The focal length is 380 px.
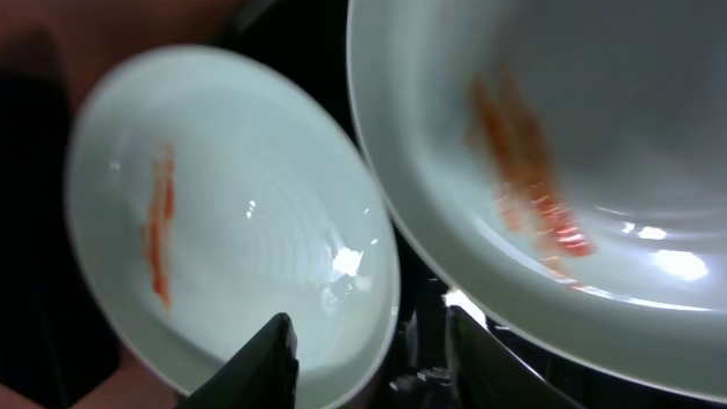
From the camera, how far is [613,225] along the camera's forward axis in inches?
4.61

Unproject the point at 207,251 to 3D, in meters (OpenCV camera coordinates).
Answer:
(-0.084, 0.026, 0.201)

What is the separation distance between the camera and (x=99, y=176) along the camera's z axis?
0.195 meters

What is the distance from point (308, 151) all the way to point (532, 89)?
0.087 metres

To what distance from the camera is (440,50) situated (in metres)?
0.119

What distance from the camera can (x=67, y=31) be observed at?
0.834ft

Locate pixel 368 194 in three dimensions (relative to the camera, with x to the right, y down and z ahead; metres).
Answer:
(0.002, -0.004, 0.137)

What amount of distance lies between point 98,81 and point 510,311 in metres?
0.287

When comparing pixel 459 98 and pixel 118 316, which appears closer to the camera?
pixel 459 98

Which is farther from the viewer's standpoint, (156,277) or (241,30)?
(156,277)

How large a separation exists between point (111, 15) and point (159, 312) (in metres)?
0.186

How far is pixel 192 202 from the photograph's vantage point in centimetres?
19.4

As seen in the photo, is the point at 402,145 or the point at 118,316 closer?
the point at 402,145

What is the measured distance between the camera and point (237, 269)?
0.647 ft

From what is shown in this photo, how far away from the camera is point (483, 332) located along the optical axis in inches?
3.03

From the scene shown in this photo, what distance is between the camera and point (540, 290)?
0.130 m

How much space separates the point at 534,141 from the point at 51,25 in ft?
1.081

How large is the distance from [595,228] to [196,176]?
174mm

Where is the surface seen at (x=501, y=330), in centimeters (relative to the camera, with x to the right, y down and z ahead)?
(5.3, 4.8, 14.2)

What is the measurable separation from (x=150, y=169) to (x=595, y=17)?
20.0 centimetres

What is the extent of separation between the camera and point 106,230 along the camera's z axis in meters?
0.207

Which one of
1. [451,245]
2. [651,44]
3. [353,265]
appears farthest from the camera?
[353,265]

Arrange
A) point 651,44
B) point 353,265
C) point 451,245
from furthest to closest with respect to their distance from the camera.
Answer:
point 353,265 → point 451,245 → point 651,44
